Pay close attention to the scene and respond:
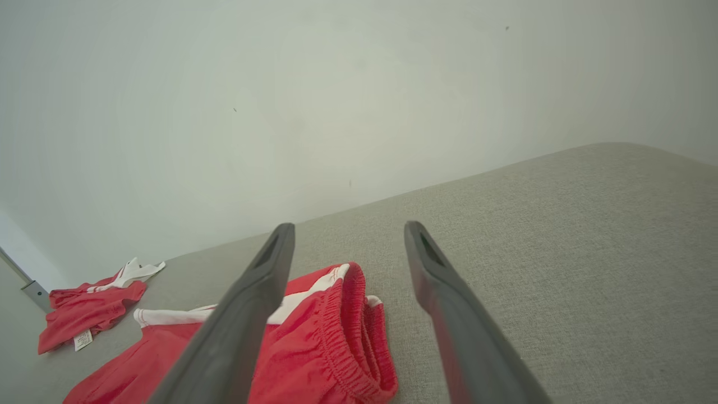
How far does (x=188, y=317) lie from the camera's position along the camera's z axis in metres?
0.318

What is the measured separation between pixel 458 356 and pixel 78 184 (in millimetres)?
1109

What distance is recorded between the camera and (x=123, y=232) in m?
0.826

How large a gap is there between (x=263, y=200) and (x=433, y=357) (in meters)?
0.613

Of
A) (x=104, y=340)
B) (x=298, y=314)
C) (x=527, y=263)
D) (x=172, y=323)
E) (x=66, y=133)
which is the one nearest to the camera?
(x=298, y=314)

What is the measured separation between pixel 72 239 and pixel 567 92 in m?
1.444

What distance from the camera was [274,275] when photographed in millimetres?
86

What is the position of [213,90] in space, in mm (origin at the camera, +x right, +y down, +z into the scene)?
(-325, -297, 602)

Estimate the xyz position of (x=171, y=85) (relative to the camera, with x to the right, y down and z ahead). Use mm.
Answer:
(-426, -314, 609)

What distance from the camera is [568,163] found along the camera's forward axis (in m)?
0.390

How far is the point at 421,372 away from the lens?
0.203m

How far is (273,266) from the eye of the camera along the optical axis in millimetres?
88

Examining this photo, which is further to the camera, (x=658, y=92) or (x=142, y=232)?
(x=142, y=232)

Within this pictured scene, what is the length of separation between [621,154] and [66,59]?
44.52 inches

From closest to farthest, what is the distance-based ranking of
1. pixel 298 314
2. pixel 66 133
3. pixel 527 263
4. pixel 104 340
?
pixel 298 314, pixel 527 263, pixel 104 340, pixel 66 133

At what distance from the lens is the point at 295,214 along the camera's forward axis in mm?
720

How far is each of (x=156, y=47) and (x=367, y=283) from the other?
0.692 m

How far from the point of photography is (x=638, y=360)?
0.160 m

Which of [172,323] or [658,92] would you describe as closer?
[172,323]

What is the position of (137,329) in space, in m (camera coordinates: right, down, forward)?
(-0.319, 0.153, 0.382)

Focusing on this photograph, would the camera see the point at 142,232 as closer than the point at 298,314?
No

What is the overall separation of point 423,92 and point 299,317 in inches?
20.07

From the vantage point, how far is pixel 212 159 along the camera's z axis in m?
0.678
